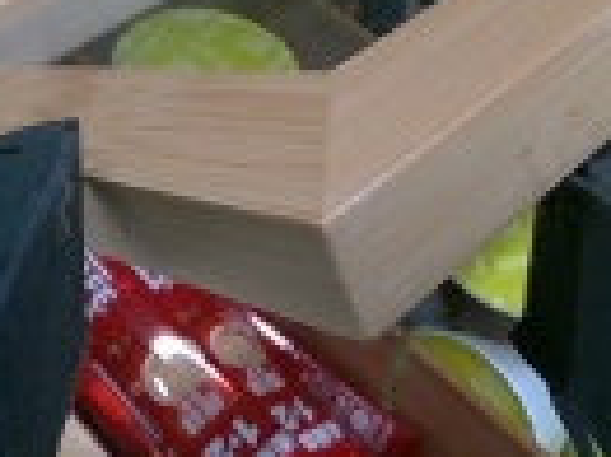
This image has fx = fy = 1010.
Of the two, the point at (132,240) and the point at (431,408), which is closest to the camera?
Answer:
point at (132,240)
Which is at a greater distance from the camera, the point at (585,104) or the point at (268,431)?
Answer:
point at (268,431)
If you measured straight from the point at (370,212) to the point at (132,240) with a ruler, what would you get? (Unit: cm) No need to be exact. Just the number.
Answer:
3
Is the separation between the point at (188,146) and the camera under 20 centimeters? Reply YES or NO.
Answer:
YES
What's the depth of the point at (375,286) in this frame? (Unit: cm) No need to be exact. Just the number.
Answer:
8
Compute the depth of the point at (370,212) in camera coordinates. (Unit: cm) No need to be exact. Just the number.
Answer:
8
